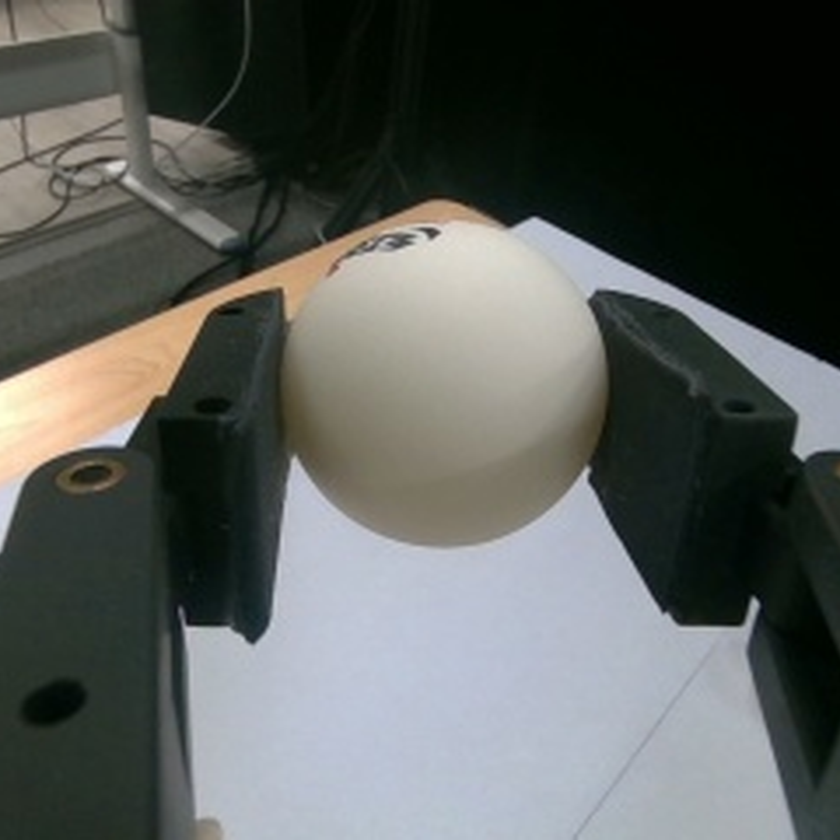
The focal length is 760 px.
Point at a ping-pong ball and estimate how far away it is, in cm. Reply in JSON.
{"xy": [442, 369], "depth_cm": 9.5}
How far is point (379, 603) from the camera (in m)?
0.352
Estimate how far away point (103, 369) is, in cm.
49.3
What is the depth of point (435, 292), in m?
0.098
